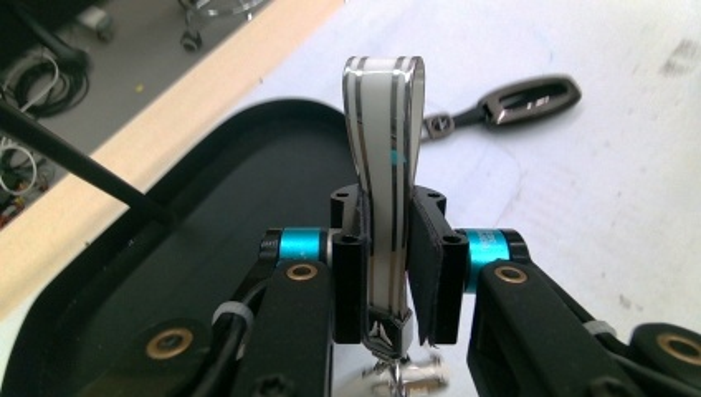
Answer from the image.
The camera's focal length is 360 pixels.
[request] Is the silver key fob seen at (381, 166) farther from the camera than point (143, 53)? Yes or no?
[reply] no
